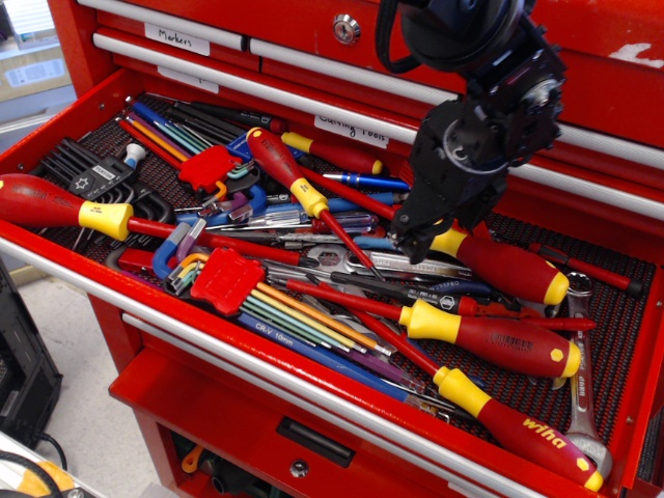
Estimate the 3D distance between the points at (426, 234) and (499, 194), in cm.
6.4
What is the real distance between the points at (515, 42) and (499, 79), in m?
0.017
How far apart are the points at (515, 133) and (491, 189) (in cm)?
11.2
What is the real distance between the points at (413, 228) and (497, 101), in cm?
12.3
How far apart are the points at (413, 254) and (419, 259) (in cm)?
2.0
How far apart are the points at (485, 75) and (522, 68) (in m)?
0.016
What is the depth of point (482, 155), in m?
0.342
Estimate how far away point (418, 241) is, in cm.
39.8
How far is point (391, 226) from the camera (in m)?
0.418
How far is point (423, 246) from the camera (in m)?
0.405
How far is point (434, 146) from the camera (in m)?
0.374
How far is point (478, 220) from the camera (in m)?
0.452
